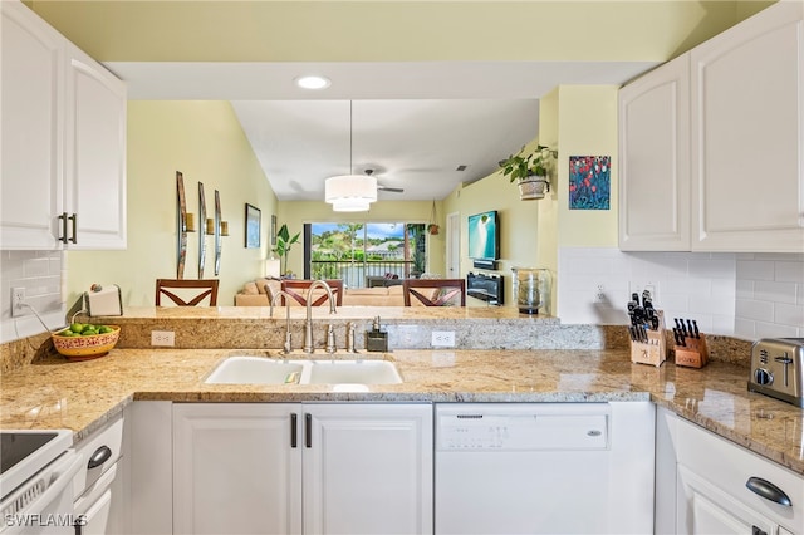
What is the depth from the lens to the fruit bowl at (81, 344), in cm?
170.8
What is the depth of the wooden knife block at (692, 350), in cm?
168.5
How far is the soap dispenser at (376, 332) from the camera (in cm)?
189.4
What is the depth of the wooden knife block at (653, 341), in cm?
169.6
